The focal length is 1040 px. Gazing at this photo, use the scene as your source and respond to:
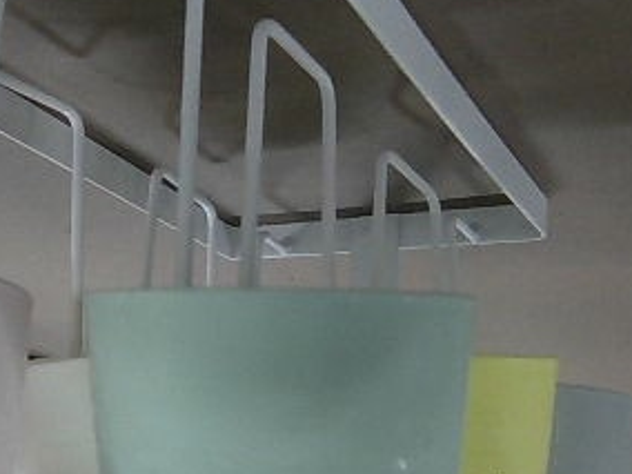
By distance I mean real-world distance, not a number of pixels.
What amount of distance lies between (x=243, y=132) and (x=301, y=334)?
177mm

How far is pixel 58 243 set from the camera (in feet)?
1.539

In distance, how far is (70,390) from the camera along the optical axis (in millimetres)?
261

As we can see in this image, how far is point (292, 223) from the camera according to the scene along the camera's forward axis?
0.423 m

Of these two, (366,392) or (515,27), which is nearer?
(366,392)

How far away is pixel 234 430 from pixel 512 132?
0.604ft

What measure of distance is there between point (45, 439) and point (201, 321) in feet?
0.383

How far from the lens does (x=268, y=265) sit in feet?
1.570

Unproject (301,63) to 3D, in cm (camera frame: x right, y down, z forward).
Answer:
(-0.4, -4.3, 25.9)

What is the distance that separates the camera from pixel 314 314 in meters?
0.161

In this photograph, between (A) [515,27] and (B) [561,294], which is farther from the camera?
(B) [561,294]

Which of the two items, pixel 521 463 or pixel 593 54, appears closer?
pixel 521 463

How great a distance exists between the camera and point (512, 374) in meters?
0.234

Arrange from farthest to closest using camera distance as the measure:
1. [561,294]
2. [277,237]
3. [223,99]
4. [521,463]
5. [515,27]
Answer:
1. [561,294]
2. [277,237]
3. [223,99]
4. [515,27]
5. [521,463]

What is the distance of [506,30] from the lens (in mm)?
258

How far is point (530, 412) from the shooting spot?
0.239 meters

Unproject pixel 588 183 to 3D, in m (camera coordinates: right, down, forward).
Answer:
(0.092, -0.018, 0.359)

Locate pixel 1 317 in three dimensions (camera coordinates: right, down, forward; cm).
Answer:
(-6.7, 1.7, 21.6)

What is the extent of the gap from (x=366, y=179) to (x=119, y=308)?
20.5 cm

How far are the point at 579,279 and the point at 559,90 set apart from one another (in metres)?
0.203

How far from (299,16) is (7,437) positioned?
0.121 metres

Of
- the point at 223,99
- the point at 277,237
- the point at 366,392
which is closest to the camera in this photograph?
the point at 366,392

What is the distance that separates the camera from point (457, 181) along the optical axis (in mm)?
366
